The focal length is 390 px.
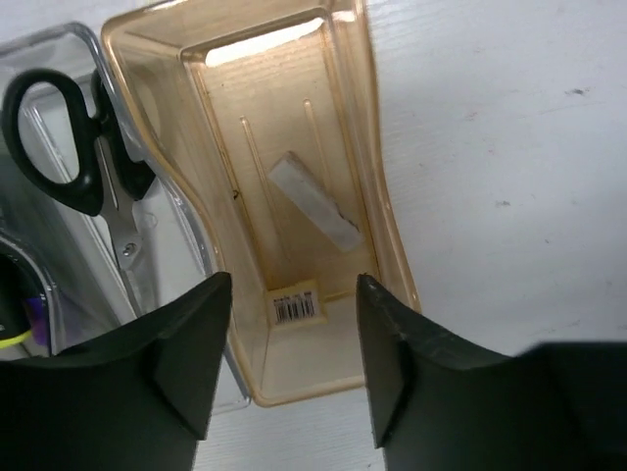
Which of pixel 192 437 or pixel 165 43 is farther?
pixel 165 43

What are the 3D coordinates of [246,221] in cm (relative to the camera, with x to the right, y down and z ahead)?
(-3.2, -1.0, 20.6)

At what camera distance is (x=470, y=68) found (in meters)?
0.18

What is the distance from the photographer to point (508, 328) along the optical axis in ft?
0.77

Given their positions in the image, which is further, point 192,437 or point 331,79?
point 331,79

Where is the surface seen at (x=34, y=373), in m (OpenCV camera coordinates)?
(-0.032, 0.016, 0.045)

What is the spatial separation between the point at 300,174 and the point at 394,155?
0.168 feet

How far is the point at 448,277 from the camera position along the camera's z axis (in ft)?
0.72

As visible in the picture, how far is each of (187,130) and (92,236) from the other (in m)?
0.09

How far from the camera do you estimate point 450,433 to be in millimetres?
59

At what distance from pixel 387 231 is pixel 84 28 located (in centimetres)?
12.7

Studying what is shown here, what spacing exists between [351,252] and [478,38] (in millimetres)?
119

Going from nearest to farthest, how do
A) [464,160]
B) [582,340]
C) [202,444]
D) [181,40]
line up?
1. [181,40]
2. [464,160]
3. [582,340]
4. [202,444]

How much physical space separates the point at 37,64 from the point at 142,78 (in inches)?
3.26

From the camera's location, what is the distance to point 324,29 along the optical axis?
0.561ft

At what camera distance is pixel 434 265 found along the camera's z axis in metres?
0.22

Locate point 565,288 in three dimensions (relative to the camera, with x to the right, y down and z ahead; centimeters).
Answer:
(15.3, 2.9, 22.4)

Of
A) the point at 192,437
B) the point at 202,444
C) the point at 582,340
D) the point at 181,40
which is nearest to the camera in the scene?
the point at 192,437

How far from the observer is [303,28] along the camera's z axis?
0.560ft

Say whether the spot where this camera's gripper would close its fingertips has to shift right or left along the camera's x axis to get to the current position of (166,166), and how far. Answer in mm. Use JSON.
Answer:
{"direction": "left", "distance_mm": 45}

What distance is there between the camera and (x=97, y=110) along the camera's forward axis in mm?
159

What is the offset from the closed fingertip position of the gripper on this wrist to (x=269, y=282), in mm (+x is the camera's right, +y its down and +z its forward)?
(-15, 8, 71)

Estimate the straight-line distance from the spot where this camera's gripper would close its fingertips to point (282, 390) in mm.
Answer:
57

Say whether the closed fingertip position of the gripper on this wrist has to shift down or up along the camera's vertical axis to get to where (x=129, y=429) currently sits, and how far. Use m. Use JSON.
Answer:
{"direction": "down", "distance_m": 0.018}

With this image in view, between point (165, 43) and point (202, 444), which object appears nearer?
point (165, 43)

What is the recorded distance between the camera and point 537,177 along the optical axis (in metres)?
0.20

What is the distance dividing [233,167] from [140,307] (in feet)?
0.34
